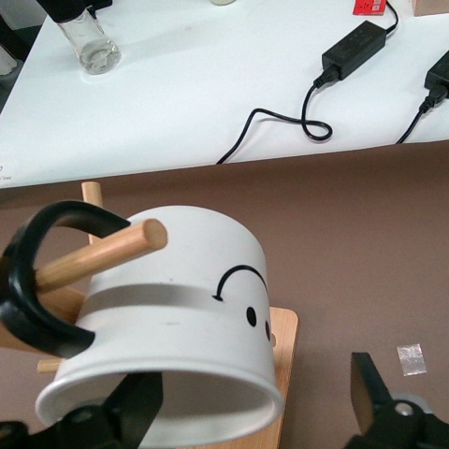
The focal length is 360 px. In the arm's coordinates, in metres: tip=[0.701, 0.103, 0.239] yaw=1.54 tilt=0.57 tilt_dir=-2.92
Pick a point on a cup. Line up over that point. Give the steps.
Cup: pixel (179, 313)
Where the gripper would land: (257, 365)
Offset right in the picture ≈ -0.018 m
Offset up in the picture ≈ 0.014 m
Picture right, in the arm's axes = (cos(yaw), sin(yaw)) = (cos(1.54), sin(1.54)) = (0.031, 1.000)
Picture up, in the arm's axes = (-sin(yaw), cos(yaw)) = (-1.000, 0.031)
Move = offset right × picture right + offset up × picture up = -0.018 × (0.031, 1.000) + 0.014 × (-1.000, 0.031) = (-0.015, -0.018) m
New position = tip + move = (0.701, 0.103) + (-0.015, -0.018) = (0.686, 0.085) m
Length of the move = √((-0.015)² + (-0.018)²) = 0.023 m
Lined up before the move (within 0.02 m)? 0.023 ≥ 0.02, so no
